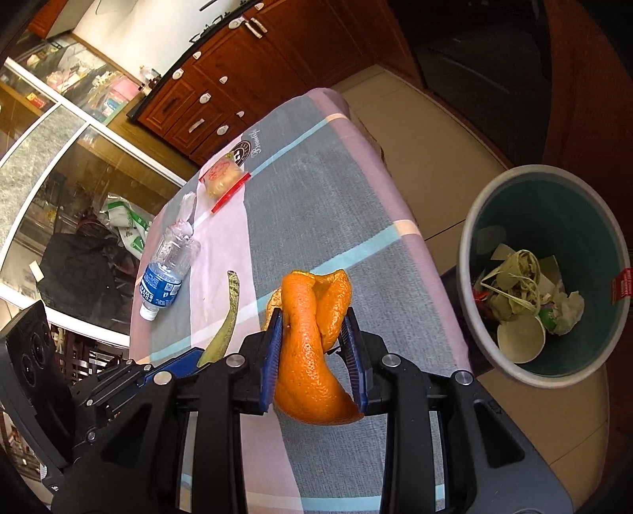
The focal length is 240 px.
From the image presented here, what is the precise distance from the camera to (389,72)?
97.7cm

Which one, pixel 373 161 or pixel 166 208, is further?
pixel 166 208

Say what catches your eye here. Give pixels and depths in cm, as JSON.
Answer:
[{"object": "curled orange peel", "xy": [312, 348], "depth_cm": 9.4}]

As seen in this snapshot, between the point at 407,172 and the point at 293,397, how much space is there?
83.3 centimetres

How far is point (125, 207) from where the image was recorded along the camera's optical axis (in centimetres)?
93.4

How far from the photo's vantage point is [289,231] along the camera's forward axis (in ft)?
0.847

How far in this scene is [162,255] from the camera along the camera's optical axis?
0.304 metres

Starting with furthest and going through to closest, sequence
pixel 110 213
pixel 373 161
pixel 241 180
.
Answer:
pixel 110 213, pixel 241 180, pixel 373 161

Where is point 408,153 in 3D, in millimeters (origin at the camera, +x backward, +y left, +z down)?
(-789, -351, -372)

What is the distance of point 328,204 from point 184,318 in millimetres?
257

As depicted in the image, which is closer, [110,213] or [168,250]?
[168,250]

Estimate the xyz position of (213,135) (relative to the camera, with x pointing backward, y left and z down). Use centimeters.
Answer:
(-121.8, 58.5, -70.3)

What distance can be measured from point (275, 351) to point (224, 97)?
137.4 cm

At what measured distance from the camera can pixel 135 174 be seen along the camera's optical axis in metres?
0.929

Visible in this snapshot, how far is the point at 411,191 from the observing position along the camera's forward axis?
737mm

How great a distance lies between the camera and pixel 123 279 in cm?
147.7

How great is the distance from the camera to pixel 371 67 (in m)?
1.017

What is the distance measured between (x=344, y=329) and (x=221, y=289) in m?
0.225
